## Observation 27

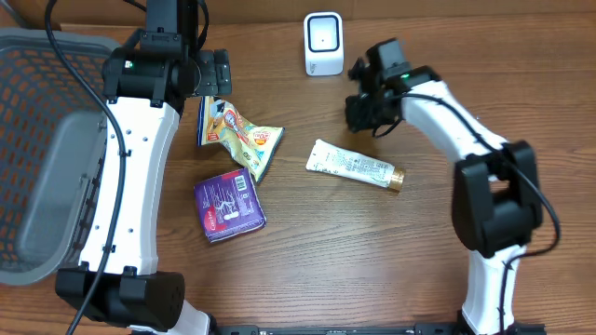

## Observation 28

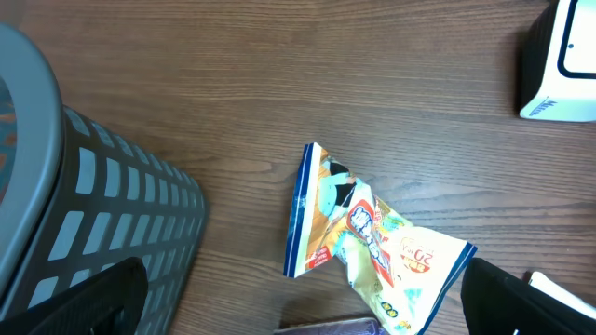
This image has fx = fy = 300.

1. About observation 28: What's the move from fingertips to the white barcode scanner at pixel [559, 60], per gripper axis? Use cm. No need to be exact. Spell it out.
right by twenty-six centimetres, then up by four centimetres, then forward by twenty-five centimetres
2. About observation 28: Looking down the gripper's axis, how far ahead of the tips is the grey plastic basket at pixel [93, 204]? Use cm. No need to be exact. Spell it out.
eight centimetres
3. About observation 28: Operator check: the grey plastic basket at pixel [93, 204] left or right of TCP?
left
